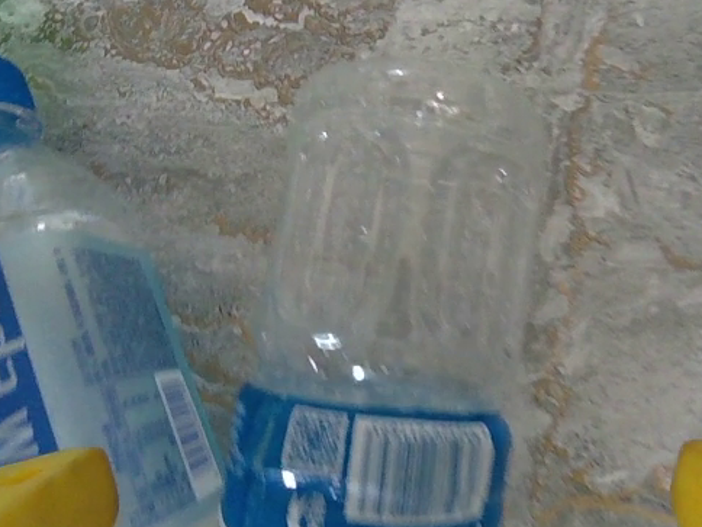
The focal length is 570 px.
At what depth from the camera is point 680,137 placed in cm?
16.2

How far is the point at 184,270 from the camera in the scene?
182 millimetres

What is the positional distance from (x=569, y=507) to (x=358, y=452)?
3.40 inches

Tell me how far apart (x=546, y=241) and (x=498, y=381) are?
4.3 centimetres

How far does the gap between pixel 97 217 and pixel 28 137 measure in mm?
31

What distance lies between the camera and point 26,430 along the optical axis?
122 mm

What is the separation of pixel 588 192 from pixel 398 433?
10.1 centimetres

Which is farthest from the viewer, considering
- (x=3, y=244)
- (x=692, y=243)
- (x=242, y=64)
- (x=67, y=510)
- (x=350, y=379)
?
(x=242, y=64)

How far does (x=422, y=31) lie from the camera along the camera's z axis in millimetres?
178

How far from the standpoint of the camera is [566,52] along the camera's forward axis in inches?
6.70

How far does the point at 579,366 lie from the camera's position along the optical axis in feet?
0.522

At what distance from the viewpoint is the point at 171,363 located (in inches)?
6.02

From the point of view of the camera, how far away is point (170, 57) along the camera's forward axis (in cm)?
19.1

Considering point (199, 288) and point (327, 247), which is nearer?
point (327, 247)

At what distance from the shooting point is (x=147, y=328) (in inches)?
5.86

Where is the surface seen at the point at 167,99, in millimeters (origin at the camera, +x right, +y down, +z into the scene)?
(-60, -54, 190)

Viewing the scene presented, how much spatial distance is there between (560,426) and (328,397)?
0.083 meters

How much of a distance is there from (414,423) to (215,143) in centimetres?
11.8

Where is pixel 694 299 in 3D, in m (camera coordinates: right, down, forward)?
(0.099, 0.011, 0.156)

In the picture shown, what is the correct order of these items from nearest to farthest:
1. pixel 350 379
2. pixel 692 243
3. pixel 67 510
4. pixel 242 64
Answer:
pixel 67 510, pixel 350 379, pixel 692 243, pixel 242 64

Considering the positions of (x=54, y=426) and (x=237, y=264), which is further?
(x=237, y=264)

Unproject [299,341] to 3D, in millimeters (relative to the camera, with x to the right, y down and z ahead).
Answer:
(-10, 16, 118)

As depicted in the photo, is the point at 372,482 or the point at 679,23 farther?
the point at 679,23
